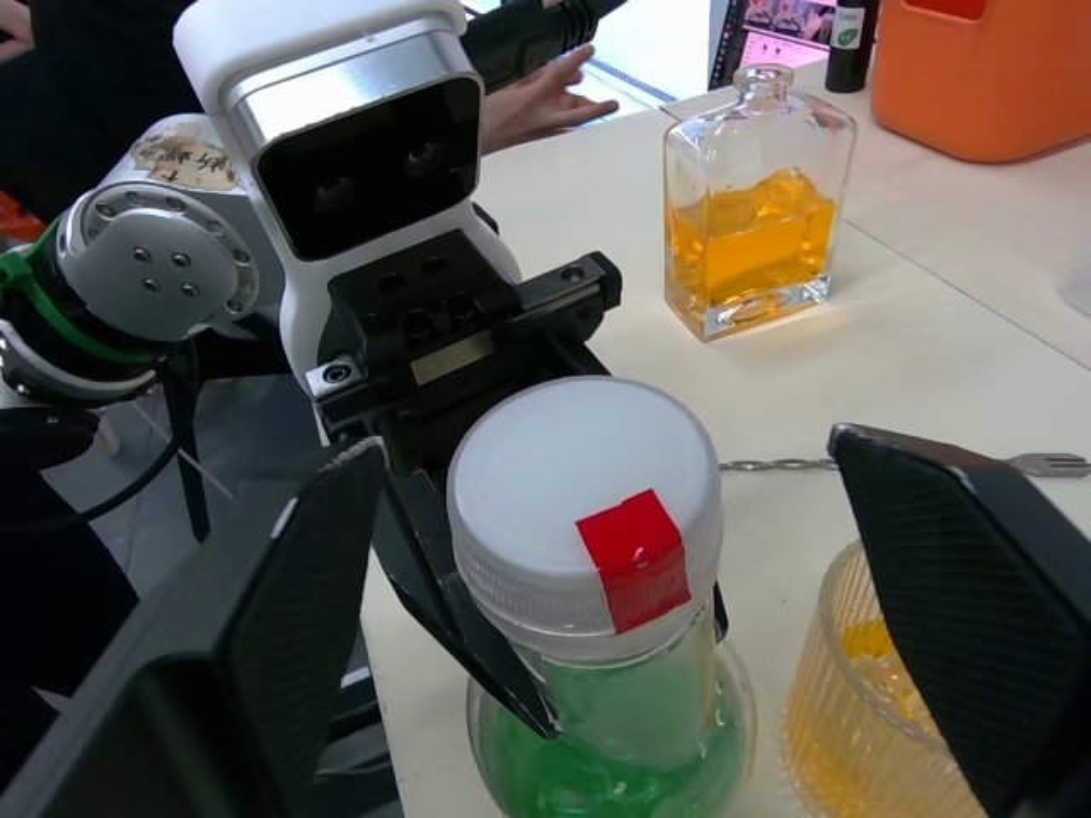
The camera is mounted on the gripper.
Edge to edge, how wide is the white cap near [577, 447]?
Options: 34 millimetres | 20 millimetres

34 millimetres

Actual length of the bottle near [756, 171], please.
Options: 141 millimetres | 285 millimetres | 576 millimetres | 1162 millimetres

141 millimetres

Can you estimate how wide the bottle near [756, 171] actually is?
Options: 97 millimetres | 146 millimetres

97 millimetres

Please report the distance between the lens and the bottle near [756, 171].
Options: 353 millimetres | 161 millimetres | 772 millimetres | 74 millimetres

353 millimetres

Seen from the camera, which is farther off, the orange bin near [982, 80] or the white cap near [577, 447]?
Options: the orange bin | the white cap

the orange bin

